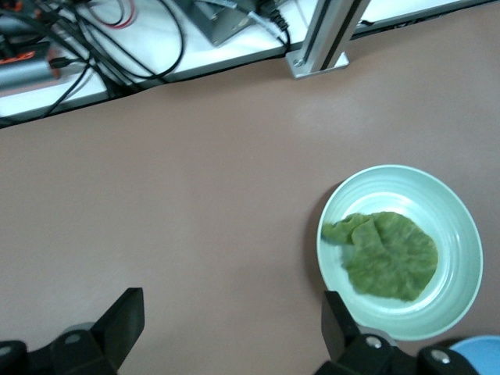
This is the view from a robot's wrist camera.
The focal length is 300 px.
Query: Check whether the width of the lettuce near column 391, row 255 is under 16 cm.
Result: Yes
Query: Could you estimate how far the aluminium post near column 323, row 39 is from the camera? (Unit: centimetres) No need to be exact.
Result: 35
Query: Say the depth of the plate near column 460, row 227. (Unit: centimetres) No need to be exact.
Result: 37
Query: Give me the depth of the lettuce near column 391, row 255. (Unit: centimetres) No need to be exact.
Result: 36
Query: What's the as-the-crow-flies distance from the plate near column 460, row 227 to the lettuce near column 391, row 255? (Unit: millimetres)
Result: 97
